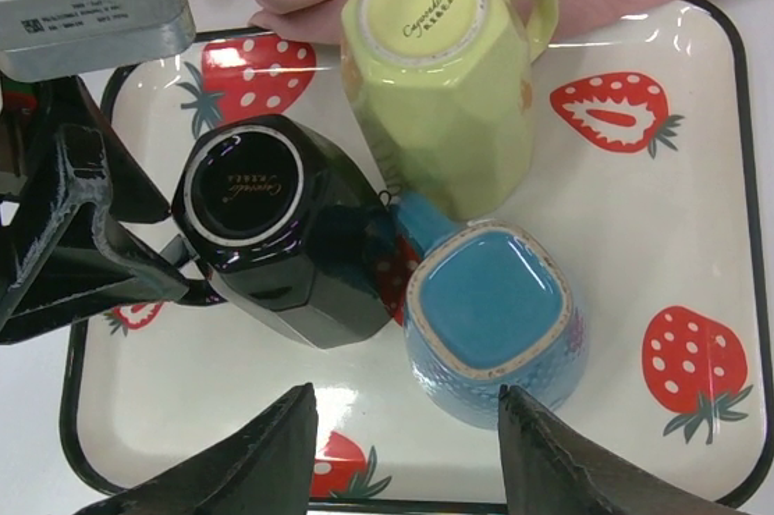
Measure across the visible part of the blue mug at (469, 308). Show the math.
Real size ≈ 5.8 cm
Endpoints: (406, 314), (579, 300)
Size in pixels = √((579 - 406)² + (314 - 300)²) = 174 px
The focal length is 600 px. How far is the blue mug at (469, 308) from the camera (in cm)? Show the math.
Distance from the camera = focal length · real size / size in pixels = 600 · 5.8 / 174 = 20.0 cm
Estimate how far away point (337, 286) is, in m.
0.244
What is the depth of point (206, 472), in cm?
9.0
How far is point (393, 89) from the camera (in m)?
0.219
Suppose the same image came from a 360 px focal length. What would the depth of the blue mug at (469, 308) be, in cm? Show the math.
Distance from the camera = focal length · real size / size in pixels = 360 · 5.8 / 174 = 12.0 cm
